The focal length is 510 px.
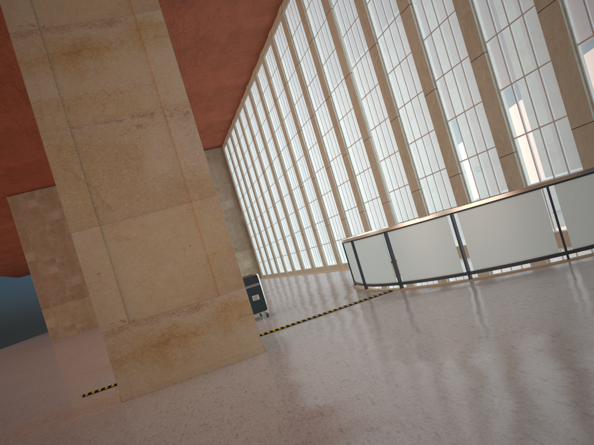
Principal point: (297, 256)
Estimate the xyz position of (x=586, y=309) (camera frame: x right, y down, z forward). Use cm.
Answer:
(393, 72, 697)

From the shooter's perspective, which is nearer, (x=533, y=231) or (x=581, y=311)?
(x=581, y=311)

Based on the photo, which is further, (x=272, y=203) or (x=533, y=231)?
(x=272, y=203)

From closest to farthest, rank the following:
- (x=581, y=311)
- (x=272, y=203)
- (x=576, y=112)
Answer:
(x=581, y=311) → (x=576, y=112) → (x=272, y=203)

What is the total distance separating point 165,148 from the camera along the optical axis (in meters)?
10.8

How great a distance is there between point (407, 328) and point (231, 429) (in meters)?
4.02

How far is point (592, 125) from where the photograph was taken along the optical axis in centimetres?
1416

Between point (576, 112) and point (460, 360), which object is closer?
point (460, 360)

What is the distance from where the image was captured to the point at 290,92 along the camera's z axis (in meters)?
36.3

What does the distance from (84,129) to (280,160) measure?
33184mm

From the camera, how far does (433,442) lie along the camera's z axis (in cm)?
438

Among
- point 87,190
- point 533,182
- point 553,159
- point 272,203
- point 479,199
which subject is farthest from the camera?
point 272,203

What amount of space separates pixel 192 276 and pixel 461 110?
44.2 ft

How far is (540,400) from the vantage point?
4.57m

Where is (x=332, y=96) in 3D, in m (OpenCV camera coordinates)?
(2.08, -9.33, 29.98)

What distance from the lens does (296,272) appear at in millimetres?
48787

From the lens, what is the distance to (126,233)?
34.4ft

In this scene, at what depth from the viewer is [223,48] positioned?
36948mm

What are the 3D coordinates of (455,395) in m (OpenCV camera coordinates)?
(1.63, 1.44, 5.28)

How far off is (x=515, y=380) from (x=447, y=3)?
17.2m

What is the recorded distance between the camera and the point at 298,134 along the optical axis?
37.0 meters

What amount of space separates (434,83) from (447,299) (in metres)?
12.7

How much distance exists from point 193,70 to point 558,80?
1194 inches
